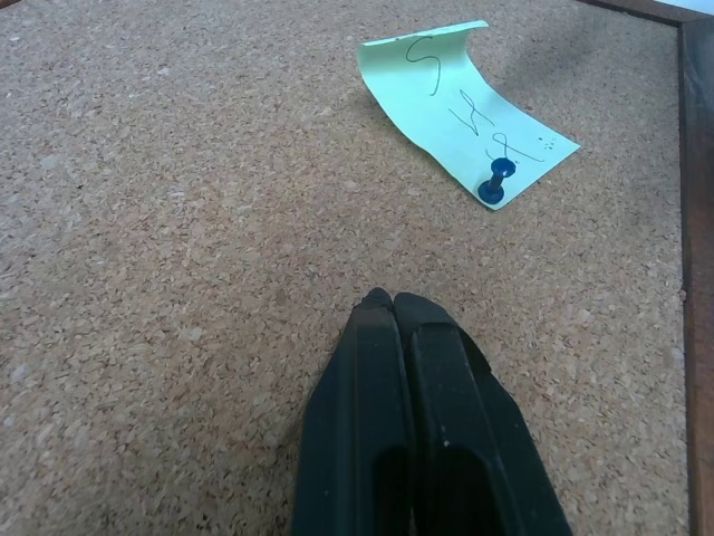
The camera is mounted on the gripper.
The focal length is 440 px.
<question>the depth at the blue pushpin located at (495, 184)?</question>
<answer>About 0.129 m.</answer>
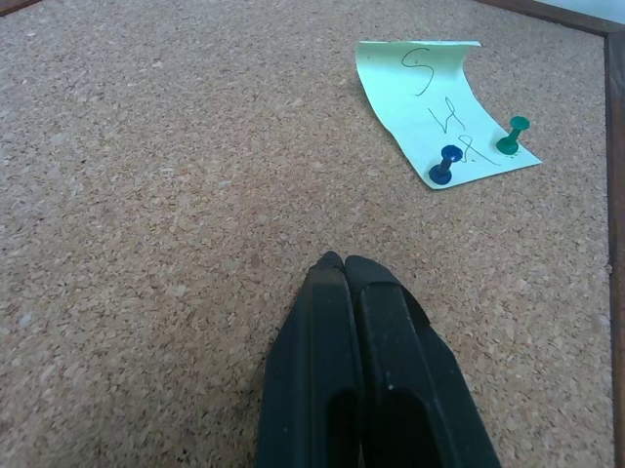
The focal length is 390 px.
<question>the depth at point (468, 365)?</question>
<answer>About 0.095 m.</answer>
